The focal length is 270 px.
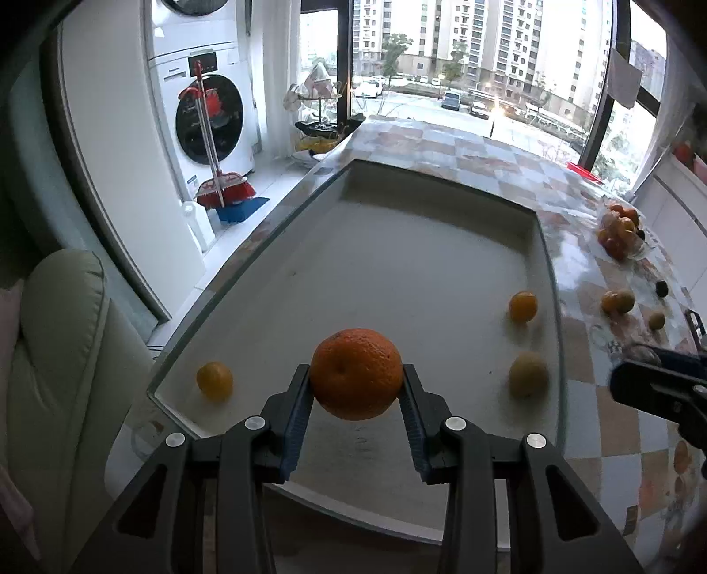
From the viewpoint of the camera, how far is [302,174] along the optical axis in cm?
148.6

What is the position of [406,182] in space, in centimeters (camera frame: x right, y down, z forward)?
(5.4, -12.8, 26.7)

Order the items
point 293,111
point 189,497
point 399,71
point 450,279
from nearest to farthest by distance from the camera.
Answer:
point 189,497 → point 450,279 → point 293,111 → point 399,71

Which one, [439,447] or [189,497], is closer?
[189,497]

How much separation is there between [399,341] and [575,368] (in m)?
0.150

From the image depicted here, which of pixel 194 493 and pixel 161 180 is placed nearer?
pixel 194 493

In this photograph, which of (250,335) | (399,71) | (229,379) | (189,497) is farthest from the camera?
(399,71)

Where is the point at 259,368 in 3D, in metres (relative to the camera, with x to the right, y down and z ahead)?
(-0.058, 0.040, 0.155)

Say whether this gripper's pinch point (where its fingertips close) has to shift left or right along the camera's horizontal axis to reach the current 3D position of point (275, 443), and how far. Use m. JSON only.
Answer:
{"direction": "left", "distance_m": 0.024}

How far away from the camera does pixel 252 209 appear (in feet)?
3.797

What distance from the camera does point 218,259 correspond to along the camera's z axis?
1.030 m

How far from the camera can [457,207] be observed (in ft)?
0.866

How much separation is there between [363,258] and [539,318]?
0.150 meters

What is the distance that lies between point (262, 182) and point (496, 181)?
1.423 meters

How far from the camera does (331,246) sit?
0.742 feet

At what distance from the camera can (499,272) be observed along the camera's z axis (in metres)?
0.217

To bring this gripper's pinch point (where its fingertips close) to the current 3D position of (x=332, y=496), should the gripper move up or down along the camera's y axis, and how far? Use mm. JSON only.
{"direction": "down", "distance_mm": 63}

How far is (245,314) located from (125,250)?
2.410 ft

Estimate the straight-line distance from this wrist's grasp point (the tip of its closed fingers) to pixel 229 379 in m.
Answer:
0.072

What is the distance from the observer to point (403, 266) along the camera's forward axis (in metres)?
0.214

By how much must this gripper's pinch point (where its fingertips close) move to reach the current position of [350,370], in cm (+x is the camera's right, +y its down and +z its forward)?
(-0.2, -1.0, -3.2)

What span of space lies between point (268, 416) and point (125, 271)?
87.1cm

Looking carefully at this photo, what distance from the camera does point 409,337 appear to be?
173 millimetres

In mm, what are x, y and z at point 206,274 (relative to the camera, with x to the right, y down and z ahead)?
(-600, -111, 971)

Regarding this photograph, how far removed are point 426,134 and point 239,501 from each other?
59.3 cm

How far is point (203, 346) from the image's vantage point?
0.464 feet

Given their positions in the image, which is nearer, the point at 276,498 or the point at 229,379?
the point at 276,498
